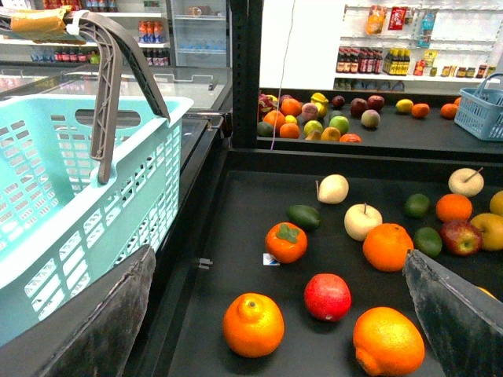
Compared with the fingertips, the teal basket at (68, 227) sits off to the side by 6 inches left.
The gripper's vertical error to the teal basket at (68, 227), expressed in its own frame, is 3 inches down.
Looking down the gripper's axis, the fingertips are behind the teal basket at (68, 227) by 4 inches.
